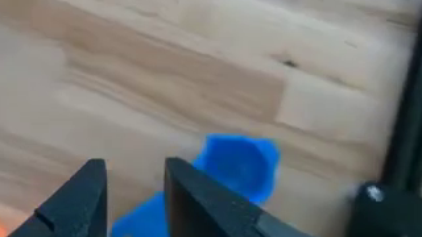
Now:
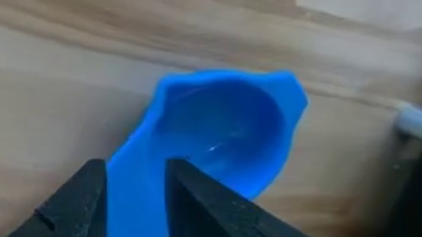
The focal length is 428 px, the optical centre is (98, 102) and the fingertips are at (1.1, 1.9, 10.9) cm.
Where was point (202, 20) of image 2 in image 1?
[228, 120]
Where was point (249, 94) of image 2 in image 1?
[251, 150]
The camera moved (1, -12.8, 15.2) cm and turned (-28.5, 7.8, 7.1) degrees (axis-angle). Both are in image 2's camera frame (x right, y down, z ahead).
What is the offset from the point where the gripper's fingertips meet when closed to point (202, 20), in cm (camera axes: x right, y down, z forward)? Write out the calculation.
In image 1: (228, 120)
Lens distortion: small
Without the rotation = (228, 120) rotated by (28.5, -7.8, -7.1) degrees = (164, -119)
Shift in y = -119 - 20 = -139 px
Pixels from centre = -119 - 102 = -221 px
Depth = (focal length * move down - pixels from centre * move ahead) / shift = (428 * (-12.8) - (-221) * 15.2) / (-139) = (-5478.4 - (-3359.2)) / (-139) = -2119.2 / (-139) = 15.2 cm
Right of the camera = (x - centre x) * depth / focal length = (202 - 98) * 15.2 / 428 = 3.7 cm
Down from the camera = (y - centre y) * depth / focal length = (20 - 102) * 15.2 / 428 = -2.9 cm
From the fingertips = (right, down, depth) - fingertips = (3.7, -2.9, 15.2) - (1.1, 1.9, 10.9) = (2.6, -4.8, 4.3) cm
Between the fingers? no
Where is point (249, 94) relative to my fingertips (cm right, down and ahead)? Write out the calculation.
In image 1: (251, 150)
Lens distortion: small
Without the rotation = (251, 150) rotated by (28.5, -7.8, -7.1) degrees = (188, -86)
Shift in y = -86 - 94 = -180 px
Pixels from centre = -86 - 102 = -188 px
Depth = (focal length * move down - pixels from centre * move ahead) / shift = (428 * (-12.8) - (-188) * 15.2) / (-180) = (-5478.4 - (-2857.6)) / (-180) = -2620.8 / (-180) = 14.6 cm
Right of the camera = (x - centre x) * depth / focal length = (249 - 98) * 14.6 / 428 = 5.2 cm
Down from the camera = (y - centre y) * depth / focal length = (94 - 102) * 14.6 / 428 = -0.3 cm
From the fingertips = (right, down, depth) - fingertips = (5.2, -0.3, 14.6) - (1.1, 1.9, 10.9) = (4.1, -2.2, 3.7) cm
Between the fingers? no
